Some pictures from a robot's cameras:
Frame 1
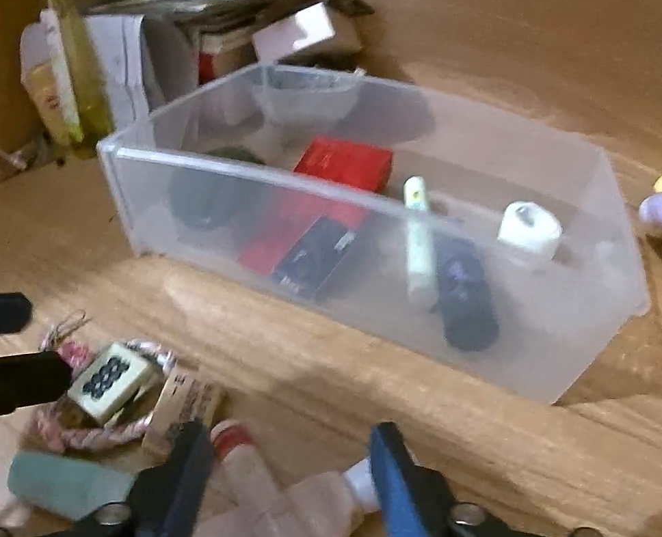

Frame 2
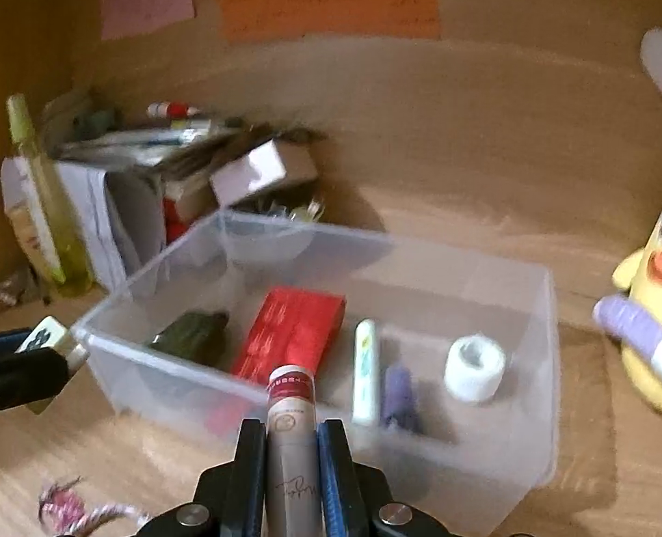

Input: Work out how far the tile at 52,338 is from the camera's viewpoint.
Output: around 131 millimetres
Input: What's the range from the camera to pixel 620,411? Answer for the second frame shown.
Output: around 234 millimetres
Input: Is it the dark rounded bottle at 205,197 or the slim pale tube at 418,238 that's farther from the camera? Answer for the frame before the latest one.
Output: the dark rounded bottle
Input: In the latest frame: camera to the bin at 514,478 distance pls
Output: around 134 millimetres
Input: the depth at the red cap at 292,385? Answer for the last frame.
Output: around 125 millimetres
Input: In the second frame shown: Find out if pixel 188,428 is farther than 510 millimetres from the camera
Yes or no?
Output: no
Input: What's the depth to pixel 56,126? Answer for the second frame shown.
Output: around 377 millimetres
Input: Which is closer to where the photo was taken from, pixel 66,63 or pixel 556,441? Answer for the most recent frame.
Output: pixel 556,441
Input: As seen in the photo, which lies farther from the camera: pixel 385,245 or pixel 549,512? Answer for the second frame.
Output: pixel 385,245
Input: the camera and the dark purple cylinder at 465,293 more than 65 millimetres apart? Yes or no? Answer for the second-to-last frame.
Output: yes
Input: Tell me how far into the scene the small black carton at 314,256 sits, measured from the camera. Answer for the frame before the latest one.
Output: around 180 millimetres
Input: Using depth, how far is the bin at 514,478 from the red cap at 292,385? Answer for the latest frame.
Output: around 93 millimetres
